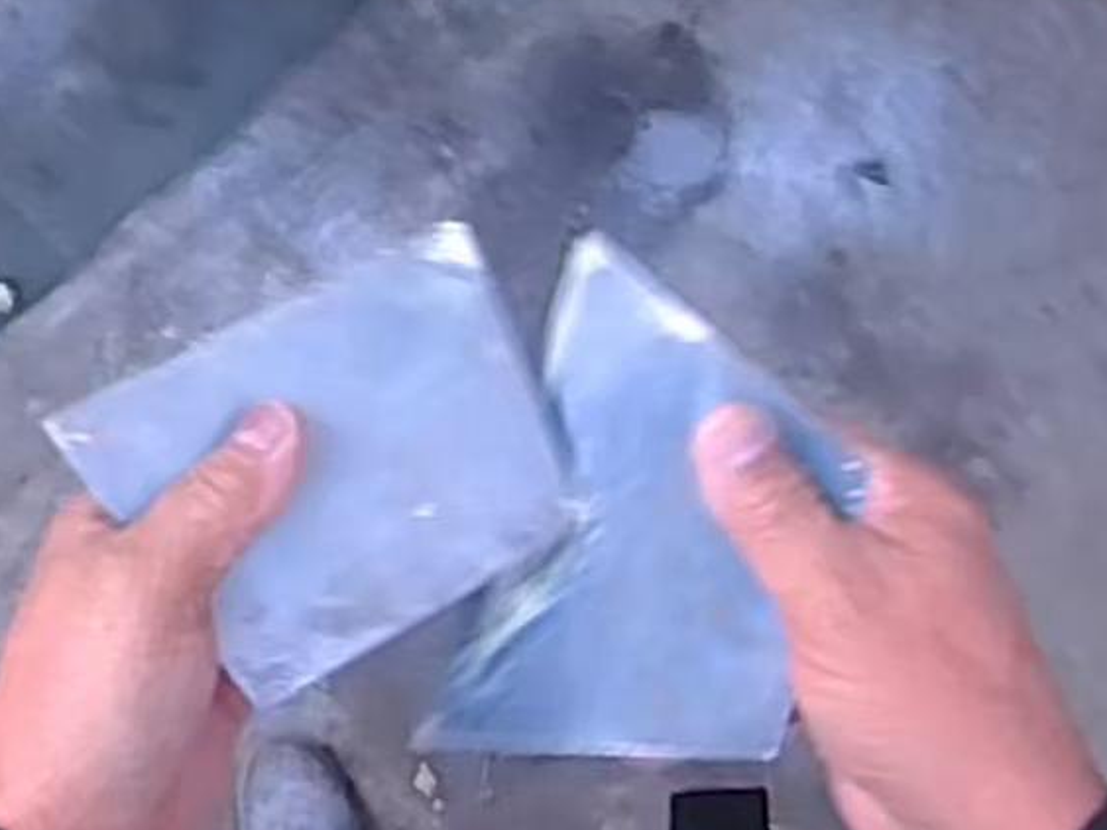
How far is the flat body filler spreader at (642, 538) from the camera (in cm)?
40.5
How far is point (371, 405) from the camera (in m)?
0.397
